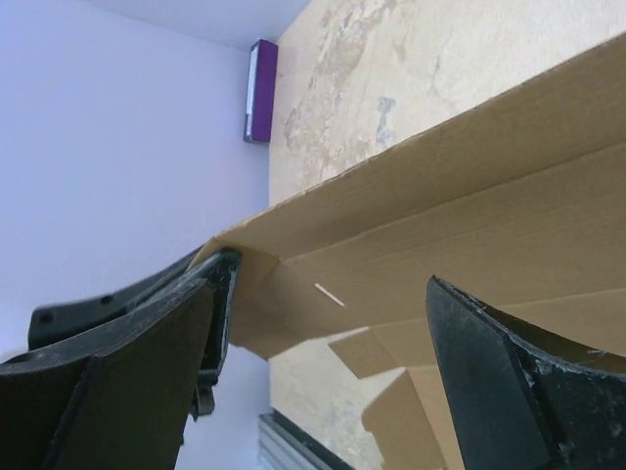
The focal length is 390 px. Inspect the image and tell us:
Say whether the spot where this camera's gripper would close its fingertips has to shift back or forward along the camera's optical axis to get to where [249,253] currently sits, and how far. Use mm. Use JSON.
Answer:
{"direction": "forward", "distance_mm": 60}

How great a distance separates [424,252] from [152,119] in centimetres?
65.4

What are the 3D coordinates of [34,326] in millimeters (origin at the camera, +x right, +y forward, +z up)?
(-156, 207, -47)

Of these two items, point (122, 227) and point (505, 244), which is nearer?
point (505, 244)

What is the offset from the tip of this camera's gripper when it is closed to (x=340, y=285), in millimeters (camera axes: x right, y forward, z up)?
(13, 77, -8)

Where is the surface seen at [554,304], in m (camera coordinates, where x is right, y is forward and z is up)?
(0.117, 0.191, -0.032)

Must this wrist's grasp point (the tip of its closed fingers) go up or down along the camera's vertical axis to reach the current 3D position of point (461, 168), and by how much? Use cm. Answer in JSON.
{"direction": "up", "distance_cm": 4.5}

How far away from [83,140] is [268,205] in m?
0.339

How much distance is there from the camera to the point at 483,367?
0.317 feet

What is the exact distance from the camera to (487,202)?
157 mm

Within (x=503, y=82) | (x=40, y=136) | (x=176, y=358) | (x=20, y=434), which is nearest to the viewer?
(x=20, y=434)

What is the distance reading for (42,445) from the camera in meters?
0.063

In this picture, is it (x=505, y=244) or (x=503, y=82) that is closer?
(x=505, y=244)

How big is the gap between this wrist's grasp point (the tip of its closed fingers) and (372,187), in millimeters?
46

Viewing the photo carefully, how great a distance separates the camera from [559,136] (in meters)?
0.126

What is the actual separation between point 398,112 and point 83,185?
52.2cm

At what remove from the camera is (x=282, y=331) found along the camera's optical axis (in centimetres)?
27.8

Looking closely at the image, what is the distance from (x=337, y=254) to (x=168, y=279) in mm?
92

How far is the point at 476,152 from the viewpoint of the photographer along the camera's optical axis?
0.136 metres

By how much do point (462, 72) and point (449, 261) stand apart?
252mm

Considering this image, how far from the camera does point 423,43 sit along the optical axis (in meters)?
0.407

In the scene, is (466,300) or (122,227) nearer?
(466,300)

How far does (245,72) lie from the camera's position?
2.565 ft

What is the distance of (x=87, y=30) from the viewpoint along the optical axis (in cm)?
64.2

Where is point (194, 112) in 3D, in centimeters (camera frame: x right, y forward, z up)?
(-24.1, 72.8, 24.5)

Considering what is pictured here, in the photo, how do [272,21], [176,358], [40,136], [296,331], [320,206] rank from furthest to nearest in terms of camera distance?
[272,21], [40,136], [296,331], [320,206], [176,358]

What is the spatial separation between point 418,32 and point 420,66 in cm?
3.9
